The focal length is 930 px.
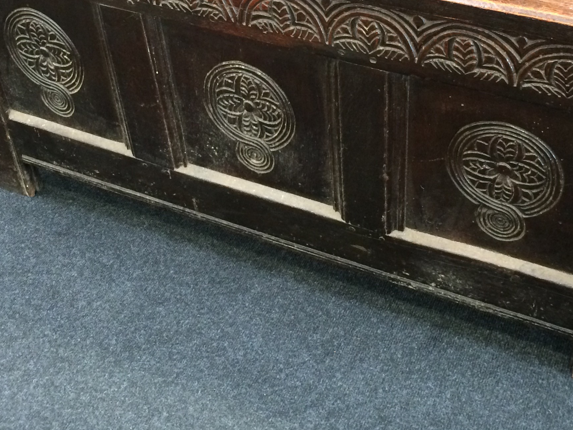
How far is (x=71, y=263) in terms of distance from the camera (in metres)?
1.93

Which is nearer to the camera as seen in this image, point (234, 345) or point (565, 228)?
point (565, 228)

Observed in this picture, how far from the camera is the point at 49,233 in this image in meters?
2.00

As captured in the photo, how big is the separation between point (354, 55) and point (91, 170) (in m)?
0.75

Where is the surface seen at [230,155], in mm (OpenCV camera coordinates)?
(-105, -111, 1727)

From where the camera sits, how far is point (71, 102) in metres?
1.84

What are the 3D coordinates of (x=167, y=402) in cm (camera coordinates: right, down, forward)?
(-21, 33, 167)

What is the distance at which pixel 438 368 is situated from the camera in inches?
65.7

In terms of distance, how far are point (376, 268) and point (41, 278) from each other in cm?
69

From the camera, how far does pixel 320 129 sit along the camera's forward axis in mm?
1562

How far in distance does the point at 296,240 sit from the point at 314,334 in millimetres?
176

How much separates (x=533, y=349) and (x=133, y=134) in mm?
843

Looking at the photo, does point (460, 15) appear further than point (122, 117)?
No

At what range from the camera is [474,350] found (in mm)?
1688

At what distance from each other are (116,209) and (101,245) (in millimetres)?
108

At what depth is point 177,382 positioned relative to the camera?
5.58ft

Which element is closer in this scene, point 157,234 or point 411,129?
point 411,129

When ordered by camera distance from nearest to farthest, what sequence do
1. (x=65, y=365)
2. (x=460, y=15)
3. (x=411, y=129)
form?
(x=460, y=15) → (x=411, y=129) → (x=65, y=365)

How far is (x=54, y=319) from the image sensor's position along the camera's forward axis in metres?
1.83

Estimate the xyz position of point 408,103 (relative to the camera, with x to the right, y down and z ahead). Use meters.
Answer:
(0.19, -0.17, 1.43)

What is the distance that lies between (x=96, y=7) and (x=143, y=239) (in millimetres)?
540

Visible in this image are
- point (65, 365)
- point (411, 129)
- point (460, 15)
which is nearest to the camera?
point (460, 15)

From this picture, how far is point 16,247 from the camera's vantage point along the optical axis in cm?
198
